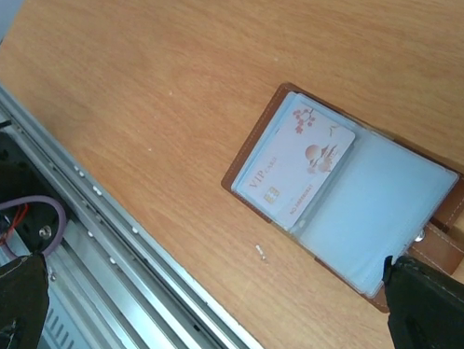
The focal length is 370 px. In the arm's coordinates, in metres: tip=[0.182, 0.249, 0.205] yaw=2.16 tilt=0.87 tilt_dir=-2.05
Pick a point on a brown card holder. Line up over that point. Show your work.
Brown card holder: at (437, 250)
Going straight down, the gripper lands at: (347, 261)
Offset right in the picture ≈ 0.053 m
Offset up in the picture ≈ 0.005 m
Picture right, in the arm's axes = (cos(yaw), sin(yaw)) = (cos(2.16), sin(2.16)) = (-0.556, 0.831)
Picture up, in the arm's axes = (-sin(yaw), cos(yaw)) = (-0.831, -0.556)
Move = offset right · picture right + offset up · picture up = 0.053 · (-0.556, 0.831) + 0.005 · (-0.831, -0.556) = (-0.034, 0.041) m
Target = tip + move = (0.182, 0.249) + (-0.034, 0.041) = (0.148, 0.290) m
Distance to move = √((-0.034)² + 0.041²) = 0.053 m
Lined up before moving (within 0.02 m)? 0.053 ≥ 0.02, so no
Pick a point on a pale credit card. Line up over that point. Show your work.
Pale credit card: at (301, 153)
Going straight down, the gripper lands at: (347, 261)
Offset right in the picture ≈ -0.028 m
Offset up in the picture ≈ 0.079 m
Picture right, in the arm's axes = (cos(yaw), sin(yaw)) = (cos(2.16), sin(2.16)) = (-0.556, 0.831)
Picture up, in the arm's axes = (-sin(yaw), cos(yaw)) = (-0.831, -0.556)
Move = offset right · picture right + offset up · picture up = -0.028 · (-0.556, 0.831) + 0.079 · (-0.831, -0.556) = (-0.050, -0.067) m
Target = tip + move = (0.182, 0.249) + (-0.050, -0.067) = (0.132, 0.182) m
Distance to move = √((-0.050)² + (-0.067)²) = 0.084 m
Lined up before moving (within 0.02 m)? 0.084 ≥ 0.02, so no
